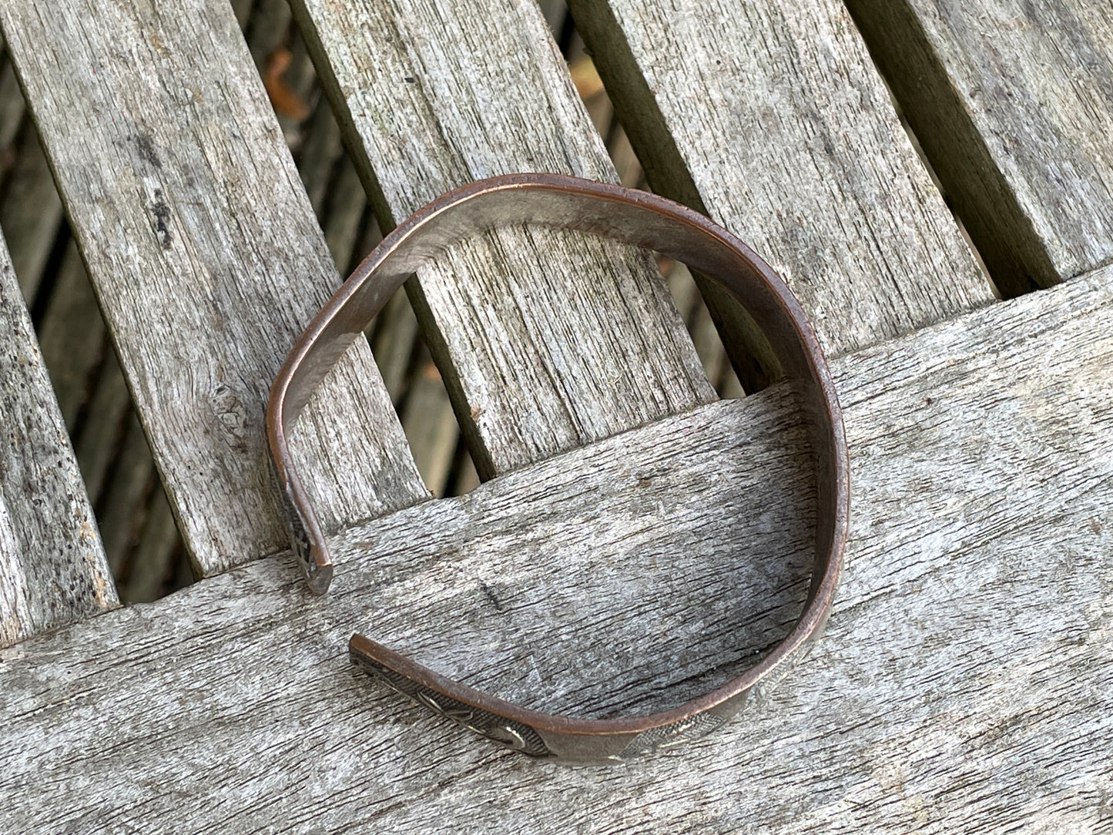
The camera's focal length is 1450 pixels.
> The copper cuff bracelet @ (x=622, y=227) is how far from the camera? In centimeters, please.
In this image, the depth of the copper cuff bracelet @ (x=622, y=227) is roughly 16.6 cm.
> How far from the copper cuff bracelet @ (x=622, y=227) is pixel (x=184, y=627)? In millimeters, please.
As the crow flies, pixel (x=184, y=627) to the copper cuff bracelet @ (x=622, y=227) is 66 mm.
